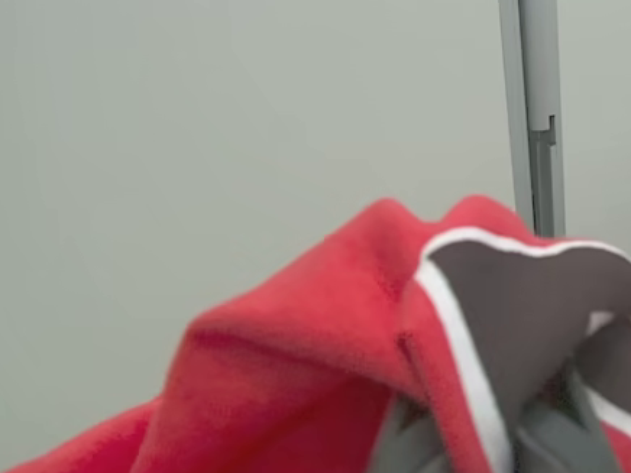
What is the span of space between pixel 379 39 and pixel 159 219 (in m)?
0.247

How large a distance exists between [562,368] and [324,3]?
58.8 centimetres

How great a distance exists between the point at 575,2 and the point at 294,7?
0.321 meters

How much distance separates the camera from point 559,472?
0.226 feet

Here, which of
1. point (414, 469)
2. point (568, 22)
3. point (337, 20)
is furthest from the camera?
point (568, 22)

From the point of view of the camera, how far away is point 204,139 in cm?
61.8

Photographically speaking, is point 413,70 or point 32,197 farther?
point 413,70

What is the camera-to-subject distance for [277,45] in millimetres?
624

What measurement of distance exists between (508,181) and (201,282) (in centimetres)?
33.5

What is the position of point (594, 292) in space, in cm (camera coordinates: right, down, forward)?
(3.8, 0.8, 9.1)

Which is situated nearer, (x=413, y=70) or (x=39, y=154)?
(x=39, y=154)

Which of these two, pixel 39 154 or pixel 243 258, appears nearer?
pixel 39 154

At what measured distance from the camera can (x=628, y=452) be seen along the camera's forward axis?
0.082m

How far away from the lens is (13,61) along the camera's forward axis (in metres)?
0.555

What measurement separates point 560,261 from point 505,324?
0.054ft

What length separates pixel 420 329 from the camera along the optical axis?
8.1 centimetres

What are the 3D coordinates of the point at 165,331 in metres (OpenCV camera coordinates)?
(-0.119, 0.081, 0.639)

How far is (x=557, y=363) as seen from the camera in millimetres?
83

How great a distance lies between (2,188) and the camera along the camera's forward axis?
1.867ft

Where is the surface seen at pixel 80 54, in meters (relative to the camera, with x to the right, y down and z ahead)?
(-0.162, -0.130, 0.570)

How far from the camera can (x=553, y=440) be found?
0.073 m

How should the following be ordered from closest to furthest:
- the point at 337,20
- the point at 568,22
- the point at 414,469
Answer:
the point at 414,469
the point at 337,20
the point at 568,22

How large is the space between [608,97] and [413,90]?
26.9cm
